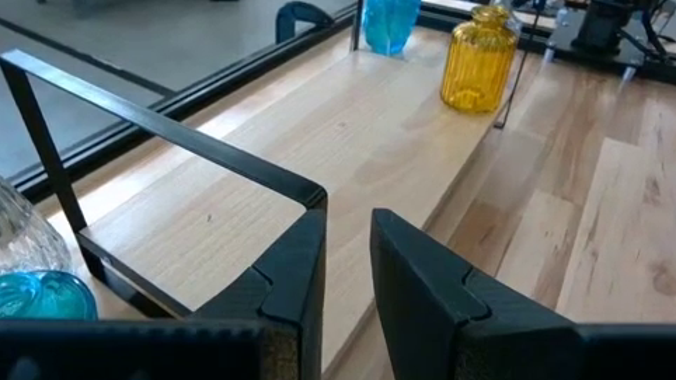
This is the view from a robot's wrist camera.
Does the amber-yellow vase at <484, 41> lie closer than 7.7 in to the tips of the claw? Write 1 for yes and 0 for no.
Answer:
0
